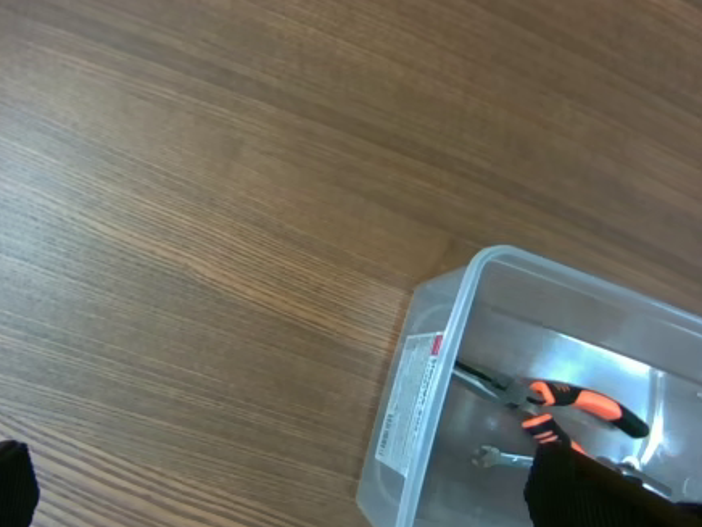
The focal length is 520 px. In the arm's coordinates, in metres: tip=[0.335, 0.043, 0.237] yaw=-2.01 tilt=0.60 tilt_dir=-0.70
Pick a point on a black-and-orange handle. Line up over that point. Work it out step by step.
Black-and-orange handle: pixel (559, 394)
Going straight down, the gripper lands at: (217, 378)
Error right in the image ~ 0.243 m
Error up in the image ~ -0.013 m
Image right, in the arm's axes = (cos(yaw), sin(yaw)) = (cos(-2.01), sin(-2.01)) = (-0.425, -0.905)
Image up, in the arm's axes = (-sin(yaw), cos(yaw)) = (0.905, -0.425)
Move = error right * image right + error up * image up = 0.243 * (-0.425, -0.905) + (-0.013) * (0.905, -0.425) = (-0.115, -0.214) m
New position = tip + move = (0.335, 0.043) + (-0.115, -0.214) = (0.220, -0.171) m
Length of the move = sqrt((-0.115)**2 + (-0.214)**2) = 0.243 m
Lined up before moving (within 0.02 m)? 0.243 >= 0.02, so no
